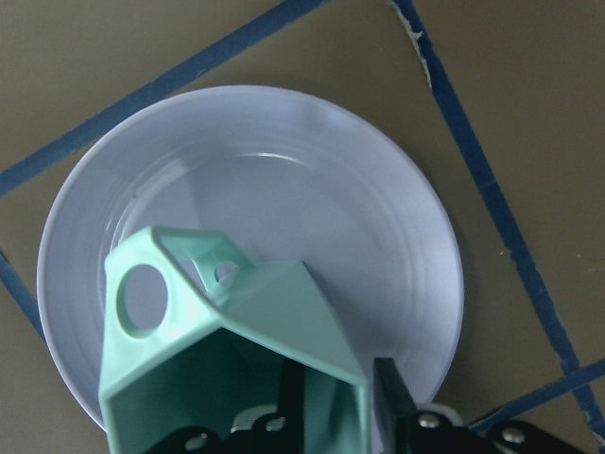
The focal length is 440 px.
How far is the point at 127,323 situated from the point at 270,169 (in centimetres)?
10.7

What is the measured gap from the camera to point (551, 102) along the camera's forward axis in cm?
20.9

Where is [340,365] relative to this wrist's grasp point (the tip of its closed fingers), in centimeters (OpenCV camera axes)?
(-0.2, -1.8, -3.4)

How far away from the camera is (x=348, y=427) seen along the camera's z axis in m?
0.14

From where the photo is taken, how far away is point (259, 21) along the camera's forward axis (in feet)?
0.67

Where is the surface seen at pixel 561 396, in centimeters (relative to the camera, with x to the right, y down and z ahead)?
(14.2, 9.3, 24.2)

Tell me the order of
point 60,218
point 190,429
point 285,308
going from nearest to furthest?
point 190,429, point 285,308, point 60,218

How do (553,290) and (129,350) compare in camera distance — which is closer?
(129,350)

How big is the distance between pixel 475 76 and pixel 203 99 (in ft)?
0.41

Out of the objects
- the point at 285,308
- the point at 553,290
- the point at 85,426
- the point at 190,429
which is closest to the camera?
the point at 190,429

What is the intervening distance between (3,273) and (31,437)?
0.10 m

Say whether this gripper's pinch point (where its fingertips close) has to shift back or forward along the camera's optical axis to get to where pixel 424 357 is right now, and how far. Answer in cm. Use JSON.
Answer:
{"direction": "forward", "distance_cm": 5.7}

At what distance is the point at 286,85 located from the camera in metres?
0.21

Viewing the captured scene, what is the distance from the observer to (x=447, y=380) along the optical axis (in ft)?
0.79

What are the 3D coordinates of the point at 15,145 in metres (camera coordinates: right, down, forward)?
(-0.145, -0.042, 0.218)

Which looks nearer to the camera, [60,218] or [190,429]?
[190,429]

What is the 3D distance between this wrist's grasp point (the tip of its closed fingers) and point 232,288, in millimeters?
54

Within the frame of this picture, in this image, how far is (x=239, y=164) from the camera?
0.21 m

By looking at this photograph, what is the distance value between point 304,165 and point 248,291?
8.0cm

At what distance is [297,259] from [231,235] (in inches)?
1.41

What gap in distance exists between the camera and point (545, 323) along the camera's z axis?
0.763 ft

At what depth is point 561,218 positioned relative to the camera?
22.1 cm

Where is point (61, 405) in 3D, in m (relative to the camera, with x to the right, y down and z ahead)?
(-0.139, 0.101, 0.249)

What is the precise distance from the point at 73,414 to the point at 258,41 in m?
0.23

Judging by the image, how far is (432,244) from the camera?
20.5cm

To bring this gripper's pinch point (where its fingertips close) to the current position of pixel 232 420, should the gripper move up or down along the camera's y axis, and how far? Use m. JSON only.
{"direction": "down", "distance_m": 0.023}
